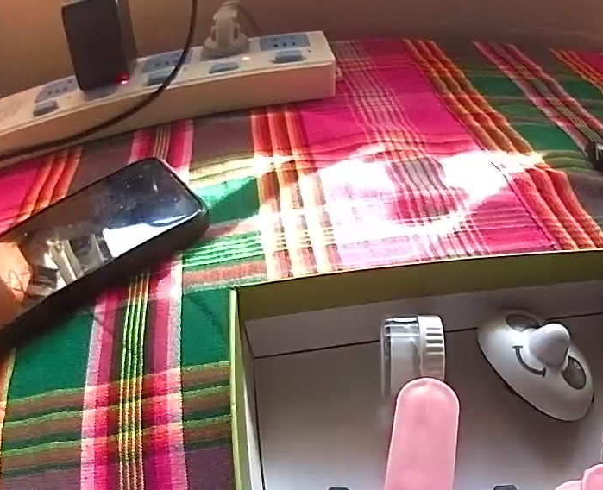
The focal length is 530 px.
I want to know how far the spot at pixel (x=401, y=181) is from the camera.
That's 0.259 meters.
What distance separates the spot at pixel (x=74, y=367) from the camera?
Around 0.189 meters.
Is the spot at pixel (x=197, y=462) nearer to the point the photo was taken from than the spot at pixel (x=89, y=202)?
Yes
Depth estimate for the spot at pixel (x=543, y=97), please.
I'd say 0.350 meters.
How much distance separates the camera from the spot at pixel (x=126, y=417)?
0.170 meters or so.
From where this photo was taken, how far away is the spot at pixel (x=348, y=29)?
Roughly 0.456 meters.
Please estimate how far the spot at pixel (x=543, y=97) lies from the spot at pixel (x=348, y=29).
Close to 0.190 meters.
